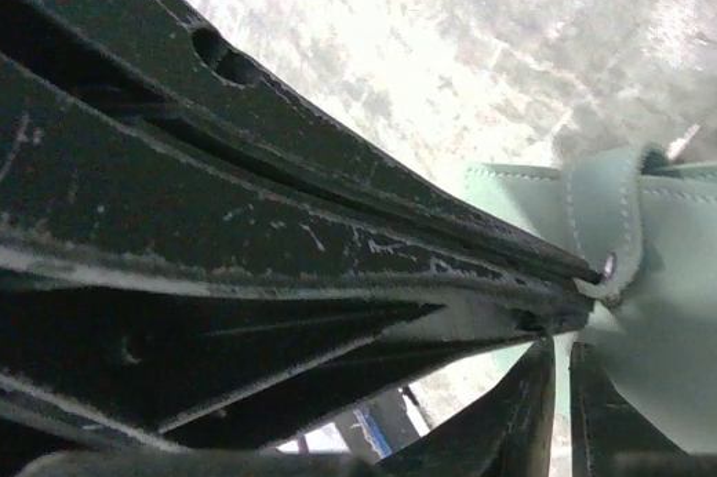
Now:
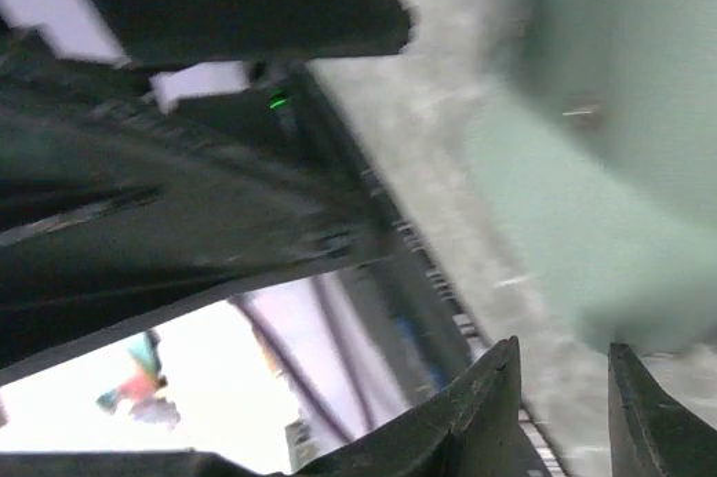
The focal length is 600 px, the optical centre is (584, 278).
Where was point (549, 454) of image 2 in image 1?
out of view
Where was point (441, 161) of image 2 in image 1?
hidden
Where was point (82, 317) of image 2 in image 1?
moved
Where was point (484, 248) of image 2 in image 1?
hidden
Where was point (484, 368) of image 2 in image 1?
on the gripper
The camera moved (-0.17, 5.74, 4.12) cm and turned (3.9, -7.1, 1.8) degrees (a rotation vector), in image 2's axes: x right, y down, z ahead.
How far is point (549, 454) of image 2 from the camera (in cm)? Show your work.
Same point in image 1: out of view, so can't triangulate
Estimated depth ≈ 24.8 cm
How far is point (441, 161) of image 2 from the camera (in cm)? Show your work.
Same point in image 1: hidden, so can't triangulate
Estimated depth ≈ 25.2 cm
